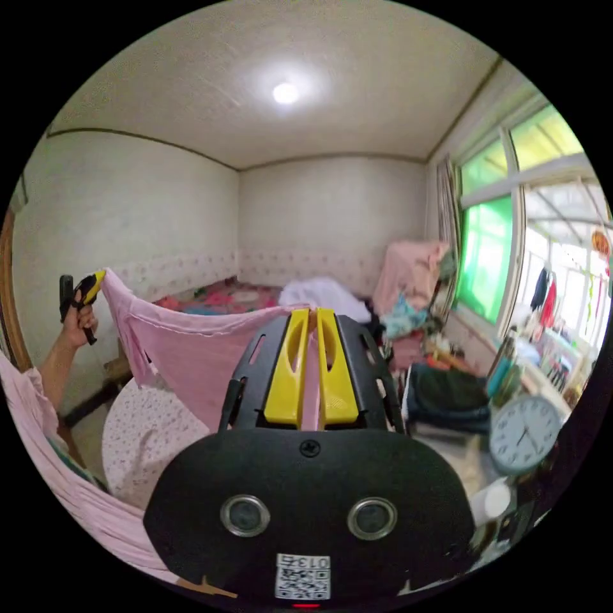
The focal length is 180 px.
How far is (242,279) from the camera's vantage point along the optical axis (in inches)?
127.34

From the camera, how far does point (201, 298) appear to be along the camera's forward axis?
8.089 ft

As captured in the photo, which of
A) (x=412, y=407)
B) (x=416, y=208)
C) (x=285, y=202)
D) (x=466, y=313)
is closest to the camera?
(x=412, y=407)

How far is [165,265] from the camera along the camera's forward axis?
1.864m

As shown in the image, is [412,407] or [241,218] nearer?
[412,407]

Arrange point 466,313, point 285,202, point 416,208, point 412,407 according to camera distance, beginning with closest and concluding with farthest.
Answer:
1. point 412,407
2. point 466,313
3. point 416,208
4. point 285,202

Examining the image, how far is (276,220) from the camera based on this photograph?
2665mm

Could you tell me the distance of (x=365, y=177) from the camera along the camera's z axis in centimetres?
204.3

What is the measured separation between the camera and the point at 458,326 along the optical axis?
133.1cm

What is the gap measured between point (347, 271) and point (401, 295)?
104.1 centimetres

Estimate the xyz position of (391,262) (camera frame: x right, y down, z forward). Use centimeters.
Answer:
(105.7, -60.8, 208.4)

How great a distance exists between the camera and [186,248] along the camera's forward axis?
6.907ft

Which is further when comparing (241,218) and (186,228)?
(241,218)

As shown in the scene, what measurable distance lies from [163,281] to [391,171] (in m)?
3.424

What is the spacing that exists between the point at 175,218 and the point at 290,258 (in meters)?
1.826

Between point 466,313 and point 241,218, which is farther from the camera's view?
point 241,218

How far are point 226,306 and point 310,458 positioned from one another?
8.146ft

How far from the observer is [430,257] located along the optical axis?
1503 mm

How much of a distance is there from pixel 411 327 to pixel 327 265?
1.566 m

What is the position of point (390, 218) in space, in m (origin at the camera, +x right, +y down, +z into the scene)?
(1.152, -1.281, 2.152)

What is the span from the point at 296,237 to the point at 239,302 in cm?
131.4

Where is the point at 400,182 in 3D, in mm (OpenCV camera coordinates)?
(1284, -1775, 1922)

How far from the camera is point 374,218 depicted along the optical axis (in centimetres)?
222.1
